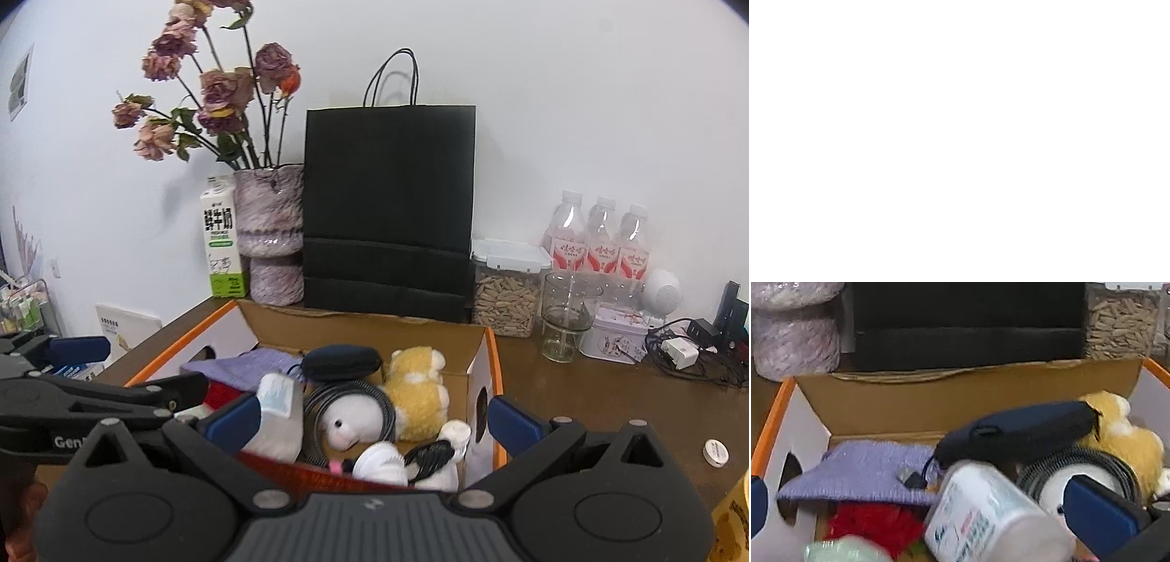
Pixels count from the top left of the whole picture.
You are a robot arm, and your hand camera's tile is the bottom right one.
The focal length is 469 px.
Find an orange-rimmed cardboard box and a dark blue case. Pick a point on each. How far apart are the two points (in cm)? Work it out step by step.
Orange-rimmed cardboard box: pixel (771, 427), depth ≈ 31.3 cm
Dark blue case: pixel (1021, 431), depth ≈ 28.5 cm
Offset across the image ≈ 16.7 cm
Depth offset = 31.3 − 28.5 = 2.8 cm
Distance = √(offset across the image² + depth offset²) = √(16.7² + 2.8²) = 16.9 cm
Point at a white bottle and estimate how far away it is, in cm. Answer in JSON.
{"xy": [990, 527], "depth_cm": 23.6}
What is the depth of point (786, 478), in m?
0.305
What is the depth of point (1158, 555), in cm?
7.3
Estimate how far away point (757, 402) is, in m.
0.503
